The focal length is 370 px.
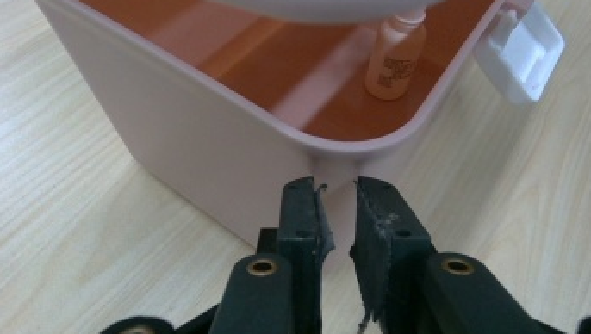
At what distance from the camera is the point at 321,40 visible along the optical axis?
303mm

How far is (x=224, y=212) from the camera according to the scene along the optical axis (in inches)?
7.23

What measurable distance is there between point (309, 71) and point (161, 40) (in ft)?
0.350

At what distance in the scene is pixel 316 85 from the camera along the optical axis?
10.80 inches

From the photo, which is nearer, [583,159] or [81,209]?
[81,209]

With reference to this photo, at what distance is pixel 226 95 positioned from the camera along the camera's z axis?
8.8 centimetres

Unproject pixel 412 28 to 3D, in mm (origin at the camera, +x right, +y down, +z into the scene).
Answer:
(71, -83, 225)

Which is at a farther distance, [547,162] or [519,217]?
[547,162]

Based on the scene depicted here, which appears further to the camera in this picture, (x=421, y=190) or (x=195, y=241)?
(x=421, y=190)

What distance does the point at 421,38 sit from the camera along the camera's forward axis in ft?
0.756

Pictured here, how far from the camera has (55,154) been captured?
0.233 meters

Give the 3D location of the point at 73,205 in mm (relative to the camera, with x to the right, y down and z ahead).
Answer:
(-126, 22, 214)

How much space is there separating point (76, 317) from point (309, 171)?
160 millimetres

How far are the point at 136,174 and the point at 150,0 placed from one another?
0.098 m

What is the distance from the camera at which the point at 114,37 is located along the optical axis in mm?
105

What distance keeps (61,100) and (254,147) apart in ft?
0.723

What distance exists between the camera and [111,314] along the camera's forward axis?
18.2 centimetres

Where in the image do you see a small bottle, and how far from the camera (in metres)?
(391, 54), 0.237 metres
